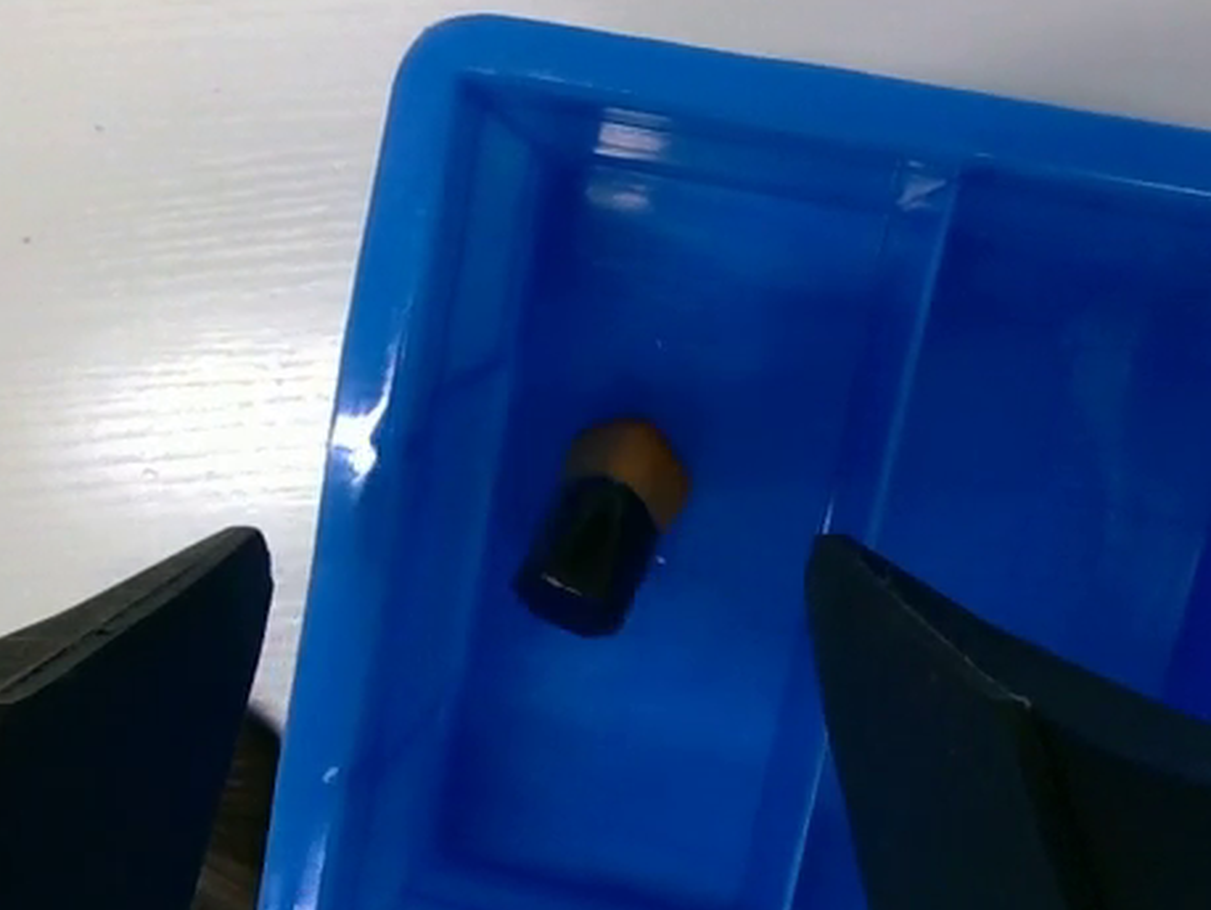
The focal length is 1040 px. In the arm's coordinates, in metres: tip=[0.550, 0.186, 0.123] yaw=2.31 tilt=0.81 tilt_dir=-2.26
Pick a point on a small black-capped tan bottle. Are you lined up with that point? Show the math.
Small black-capped tan bottle: at (598, 530)
Spot straight below the gripper: (592, 496)
Gap right in the image ~ 0.002 m
Gap up in the image ~ -0.006 m
Image right, in the arm's axes = (cos(yaw), sin(yaw)) = (cos(2.31), sin(2.31)) = (-0.674, 0.739)
Image up, in the arm's axes = (-sin(yaw), cos(yaw)) = (-0.739, -0.674)
Move = gap right * image right + gap up * image up = 0.002 * (-0.674, 0.739) + (-0.006) * (-0.739, -0.674) = (0.003, 0.006) m
Target = tip + move = (0.550, 0.186) + (0.003, 0.006) = (0.553, 0.192) m
Distance to move = sqrt(0.003**2 + 0.006**2) = 0.007 m
Lined up (within 0.02 m)? 0.007 < 0.02, so yes
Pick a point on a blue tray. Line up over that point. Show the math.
Blue tray: at (379, 403)
Spot straight below the gripper: (592, 496)
Gap right in the image ~ -0.029 m
Gap up in the image ~ 0.021 m
Image right, in the arm's axes = (cos(yaw), sin(yaw)) = (cos(2.31), sin(2.31)) = (-0.674, 0.739)
Image up, in the arm's axes = (-sin(yaw), cos(yaw)) = (-0.739, -0.674)
Move = gap right * image right + gap up * image up = -0.029 * (-0.674, 0.739) + 0.021 * (-0.739, -0.674) = (0.004, -0.036) m
Target = tip + move = (0.550, 0.186) + (0.004, -0.036) = (0.554, 0.150) m
Distance to move = sqrt(0.004**2 + (-0.036)**2) = 0.036 m
Lined up before moving (within 0.02 m)? 0.036 >= 0.02, so no
